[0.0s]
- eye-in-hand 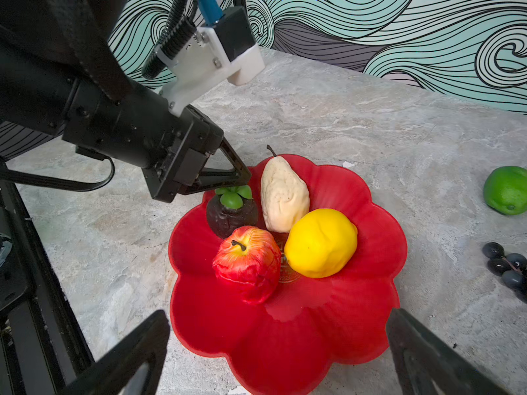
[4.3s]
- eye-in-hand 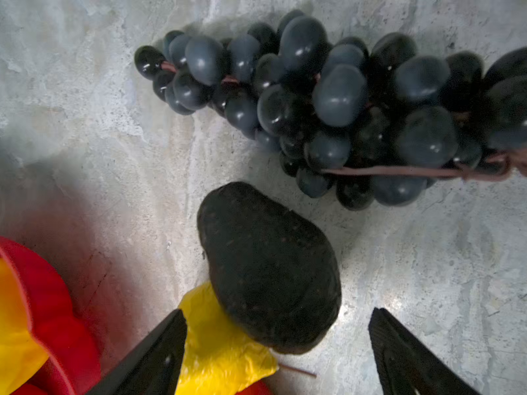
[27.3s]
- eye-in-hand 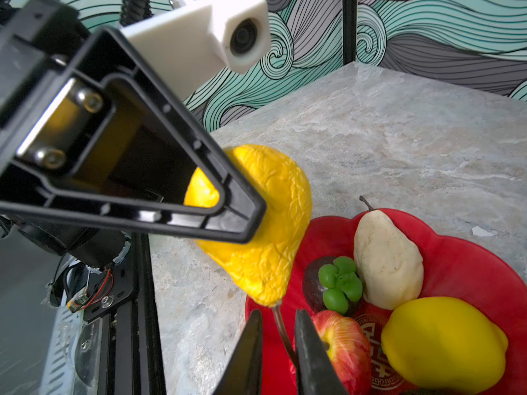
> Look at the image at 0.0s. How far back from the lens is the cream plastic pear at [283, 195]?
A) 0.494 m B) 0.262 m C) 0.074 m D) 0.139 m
B
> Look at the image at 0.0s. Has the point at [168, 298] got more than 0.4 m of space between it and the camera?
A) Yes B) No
B
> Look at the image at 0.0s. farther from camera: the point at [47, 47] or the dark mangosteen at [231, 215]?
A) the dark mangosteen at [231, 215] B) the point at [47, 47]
A
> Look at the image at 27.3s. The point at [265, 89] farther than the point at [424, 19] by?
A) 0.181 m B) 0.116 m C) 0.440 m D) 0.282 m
A
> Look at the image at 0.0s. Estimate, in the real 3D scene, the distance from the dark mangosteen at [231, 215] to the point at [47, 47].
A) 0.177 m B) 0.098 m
A
